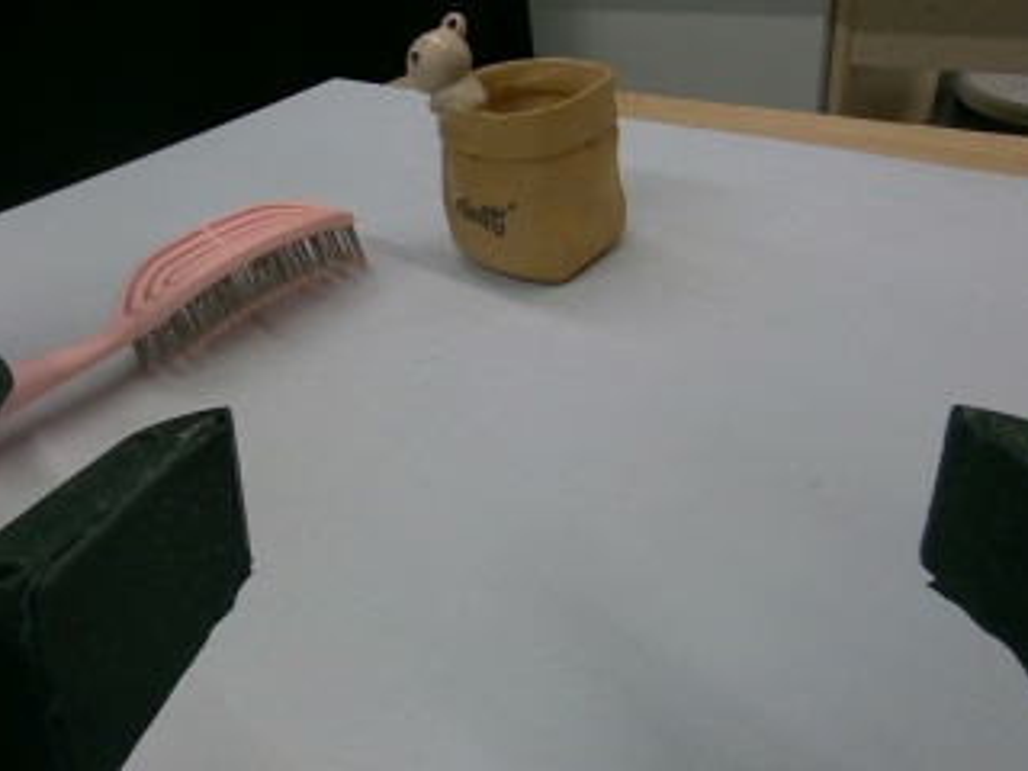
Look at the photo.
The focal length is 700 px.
The tan pouch measures seven centimetres across.
